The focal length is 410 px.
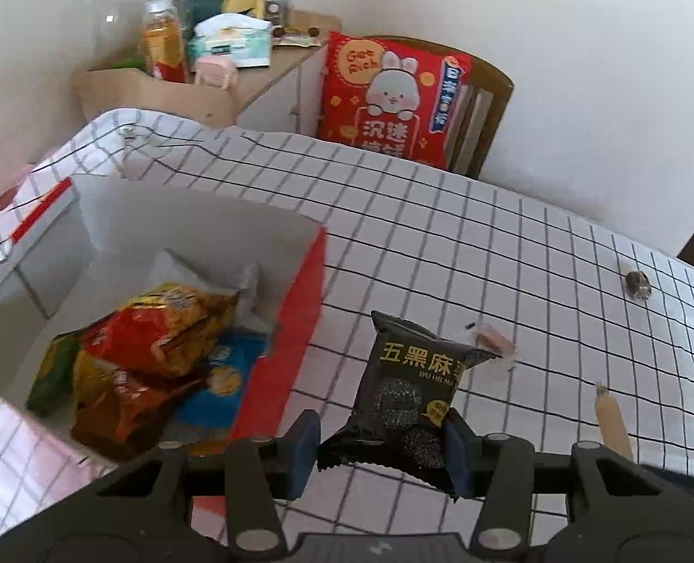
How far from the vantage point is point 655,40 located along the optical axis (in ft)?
2.338

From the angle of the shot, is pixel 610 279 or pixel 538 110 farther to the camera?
pixel 538 110

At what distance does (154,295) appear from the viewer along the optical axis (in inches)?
10.97

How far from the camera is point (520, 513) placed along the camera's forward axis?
0.059 m

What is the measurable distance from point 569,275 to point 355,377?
0.297 meters

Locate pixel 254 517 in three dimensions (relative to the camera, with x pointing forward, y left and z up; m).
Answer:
(0.063, 0.017, -0.041)

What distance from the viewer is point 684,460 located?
29.1 cm

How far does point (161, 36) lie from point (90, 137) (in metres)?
0.197

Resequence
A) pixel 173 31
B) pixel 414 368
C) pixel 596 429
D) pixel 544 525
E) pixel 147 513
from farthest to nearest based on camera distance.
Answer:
pixel 173 31 > pixel 596 429 > pixel 544 525 > pixel 414 368 > pixel 147 513

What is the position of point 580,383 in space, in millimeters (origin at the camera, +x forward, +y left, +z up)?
(351, -229, -98)

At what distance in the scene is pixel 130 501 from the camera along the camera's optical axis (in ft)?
0.207

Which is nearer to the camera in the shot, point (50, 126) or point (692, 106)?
point (50, 126)

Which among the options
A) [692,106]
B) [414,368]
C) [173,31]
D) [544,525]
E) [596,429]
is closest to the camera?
[414,368]

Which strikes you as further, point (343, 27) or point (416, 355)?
point (343, 27)

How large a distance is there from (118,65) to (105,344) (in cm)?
58.1

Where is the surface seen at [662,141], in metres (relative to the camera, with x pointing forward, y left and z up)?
(0.899, -0.905, 0.444)

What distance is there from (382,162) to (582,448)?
52.2cm

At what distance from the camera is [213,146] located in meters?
0.546

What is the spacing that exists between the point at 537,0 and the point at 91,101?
1015mm

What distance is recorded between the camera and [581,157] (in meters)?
1.042

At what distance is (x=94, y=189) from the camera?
0.345 m

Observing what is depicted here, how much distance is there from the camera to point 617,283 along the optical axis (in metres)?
0.450

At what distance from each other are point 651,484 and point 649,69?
3.960 feet
